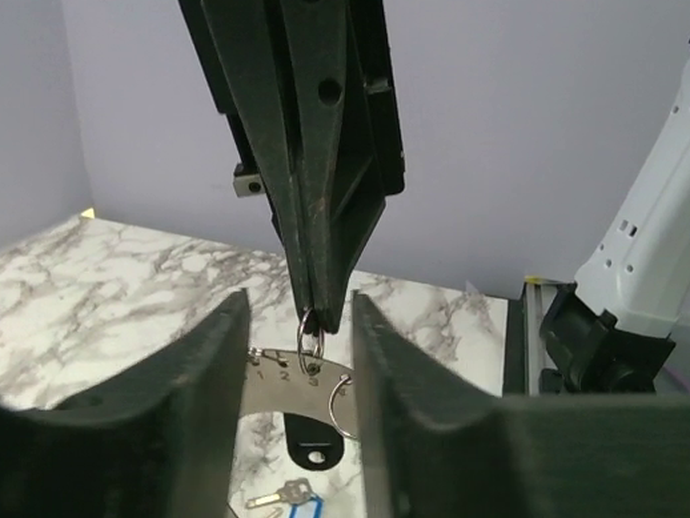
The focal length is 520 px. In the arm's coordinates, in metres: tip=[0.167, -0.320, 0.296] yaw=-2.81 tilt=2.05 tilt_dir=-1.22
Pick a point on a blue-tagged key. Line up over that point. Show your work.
Blue-tagged key: pixel (305, 516)
Spot straight below the gripper: below the picture
Gap right in the picture ≈ 0.003 m
Gap up in the picture ≈ 0.152 m
Picture right, in the arm's axes = (cos(yaw), sin(yaw)) = (cos(-2.81), sin(-2.81)) = (-0.946, -0.326)
Picture up, in the arm's axes = (-sin(yaw), cos(yaw)) = (0.326, -0.946)
Move = gap right × picture right + gap up × picture up = 0.003 × (-0.946, -0.326) + 0.152 × (0.326, -0.946) = (0.047, -0.145) m
Goal = tip + move = (0.167, -0.320) + (0.047, -0.145) = (0.214, -0.465) m
Distance to move = √(0.047² + (-0.145)²) = 0.152 m
Already lined up (within 0.02 m)? 0.152 ≥ 0.02, so no
